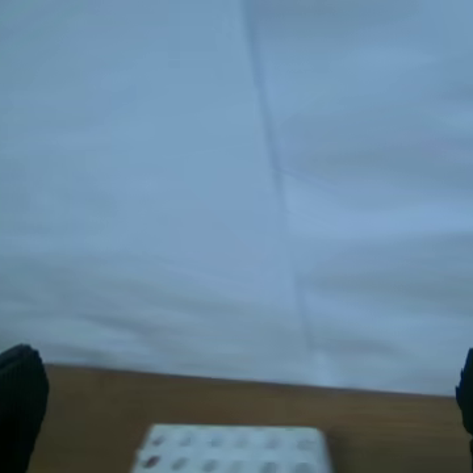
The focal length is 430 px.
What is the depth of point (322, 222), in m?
0.424
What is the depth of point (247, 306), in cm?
51.2
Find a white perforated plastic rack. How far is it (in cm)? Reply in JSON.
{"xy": [184, 448], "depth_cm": 41.3}
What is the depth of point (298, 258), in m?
0.454
